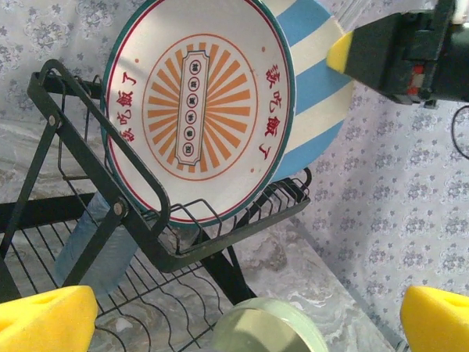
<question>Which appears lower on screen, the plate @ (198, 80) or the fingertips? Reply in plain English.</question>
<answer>In the camera image, the fingertips appear lower than the plate @ (198, 80).</answer>
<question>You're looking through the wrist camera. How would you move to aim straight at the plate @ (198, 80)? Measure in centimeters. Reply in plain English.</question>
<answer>The in-plane displacement between the gripper axis and the plate @ (198, 80) amounts to 4.2 cm left and 4.2 cm up.</answer>
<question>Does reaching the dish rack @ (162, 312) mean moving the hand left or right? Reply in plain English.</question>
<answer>The dish rack is positioned to the gripper's left.</answer>
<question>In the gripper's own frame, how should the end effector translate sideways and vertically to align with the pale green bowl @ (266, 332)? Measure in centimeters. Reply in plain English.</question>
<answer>To center the pale green bowl @ (266, 332) on the tool axis, the gripper moves 2.7 cm right and 27.4 cm down.</answer>
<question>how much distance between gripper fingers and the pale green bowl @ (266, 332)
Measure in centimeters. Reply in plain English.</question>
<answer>From the fingertips, the distance to the pale green bowl @ (266, 332) comes to 34.8 cm.</answer>
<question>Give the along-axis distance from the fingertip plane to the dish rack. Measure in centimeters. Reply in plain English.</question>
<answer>To be level with the dish rack, the gripper must still advance 24.6 cm.</answer>
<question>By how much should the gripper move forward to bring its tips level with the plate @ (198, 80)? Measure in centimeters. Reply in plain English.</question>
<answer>The fingertips would draw even with the plate @ (198, 80) after a forward move of 20.5 cm.</answer>
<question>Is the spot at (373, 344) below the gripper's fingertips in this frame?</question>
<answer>Yes.</answer>
